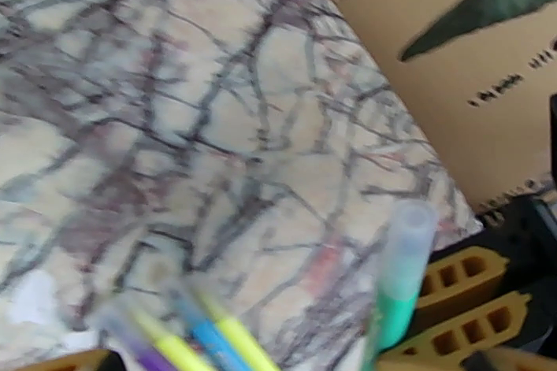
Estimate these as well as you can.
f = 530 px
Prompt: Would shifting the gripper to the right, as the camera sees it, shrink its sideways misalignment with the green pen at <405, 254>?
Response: Yes

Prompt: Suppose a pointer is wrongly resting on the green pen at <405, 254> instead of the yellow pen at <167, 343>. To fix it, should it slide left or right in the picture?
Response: Left

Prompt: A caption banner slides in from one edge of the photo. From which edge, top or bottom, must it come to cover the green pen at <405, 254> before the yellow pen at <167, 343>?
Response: Top

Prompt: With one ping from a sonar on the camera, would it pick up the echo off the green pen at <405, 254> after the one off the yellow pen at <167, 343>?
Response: No

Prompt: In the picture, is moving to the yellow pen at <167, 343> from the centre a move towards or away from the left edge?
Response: Towards

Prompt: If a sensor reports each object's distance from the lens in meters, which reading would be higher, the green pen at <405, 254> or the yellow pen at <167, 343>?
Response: The yellow pen

